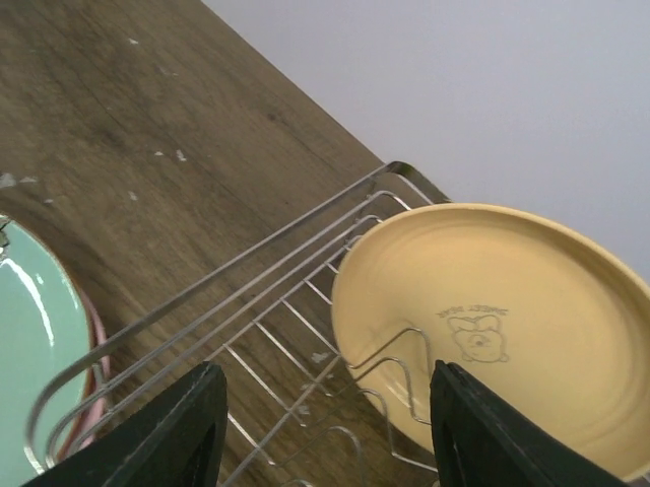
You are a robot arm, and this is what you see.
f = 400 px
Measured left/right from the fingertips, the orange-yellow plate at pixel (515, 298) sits 11.1 centimeters right.
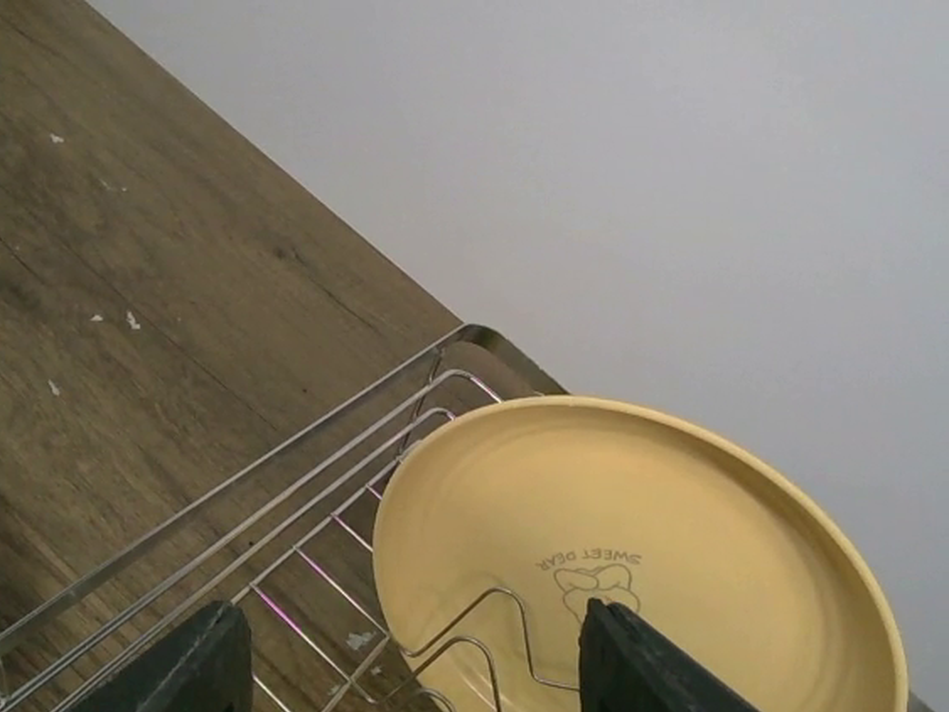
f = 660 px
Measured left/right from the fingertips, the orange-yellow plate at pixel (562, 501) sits 5.9 centimeters right.
